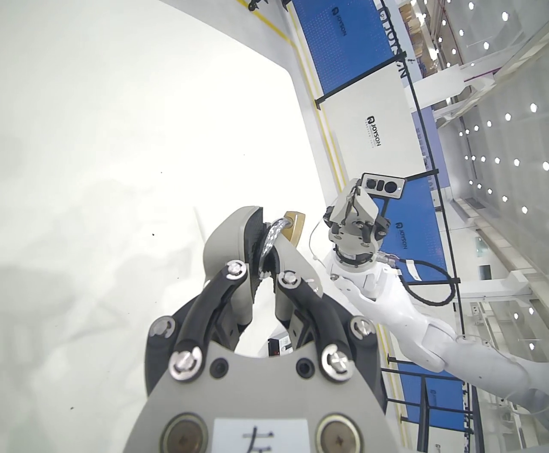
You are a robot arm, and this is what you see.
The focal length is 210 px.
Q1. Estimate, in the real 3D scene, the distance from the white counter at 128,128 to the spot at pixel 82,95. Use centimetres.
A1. ~5 cm

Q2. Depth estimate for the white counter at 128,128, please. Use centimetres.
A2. Approximately 23 cm.

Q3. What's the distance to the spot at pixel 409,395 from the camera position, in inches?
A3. It's 136 in away.

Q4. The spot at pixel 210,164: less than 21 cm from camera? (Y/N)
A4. N

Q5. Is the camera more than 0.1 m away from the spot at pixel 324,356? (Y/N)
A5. N

